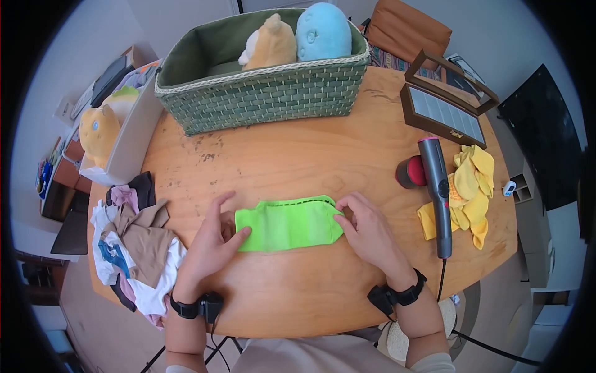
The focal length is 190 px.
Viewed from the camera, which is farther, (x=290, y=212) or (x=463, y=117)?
(x=463, y=117)

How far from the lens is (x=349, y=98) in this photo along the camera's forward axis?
1.111 feet

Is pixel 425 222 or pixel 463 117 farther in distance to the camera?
pixel 463 117

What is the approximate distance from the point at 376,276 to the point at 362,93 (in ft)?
1.445

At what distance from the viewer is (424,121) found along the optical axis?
377 mm

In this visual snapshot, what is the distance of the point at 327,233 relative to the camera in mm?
332

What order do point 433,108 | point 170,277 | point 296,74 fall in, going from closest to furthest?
1. point 296,74
2. point 170,277
3. point 433,108

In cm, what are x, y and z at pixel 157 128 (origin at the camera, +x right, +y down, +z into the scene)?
(-41.6, -19.2, 40.6)

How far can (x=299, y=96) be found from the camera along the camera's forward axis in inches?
12.72

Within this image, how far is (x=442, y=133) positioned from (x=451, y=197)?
0.573 ft

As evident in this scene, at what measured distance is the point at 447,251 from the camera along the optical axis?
0.286 m

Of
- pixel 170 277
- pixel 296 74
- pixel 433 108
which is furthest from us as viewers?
pixel 433 108

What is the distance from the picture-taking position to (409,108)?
38.2cm

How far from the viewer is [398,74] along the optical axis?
1.545 ft

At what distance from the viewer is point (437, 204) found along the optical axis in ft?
0.987

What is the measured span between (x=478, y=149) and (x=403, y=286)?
1.314 feet

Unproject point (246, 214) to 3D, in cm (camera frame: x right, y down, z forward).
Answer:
(-9.5, 3.3, 31.3)

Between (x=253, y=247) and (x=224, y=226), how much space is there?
6.3 centimetres

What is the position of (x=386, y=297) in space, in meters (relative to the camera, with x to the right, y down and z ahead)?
(0.150, 0.180, 0.277)

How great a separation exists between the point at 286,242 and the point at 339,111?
11.32 inches

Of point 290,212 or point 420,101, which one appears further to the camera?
point 420,101

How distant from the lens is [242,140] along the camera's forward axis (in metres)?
0.390

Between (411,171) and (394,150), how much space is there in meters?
0.083
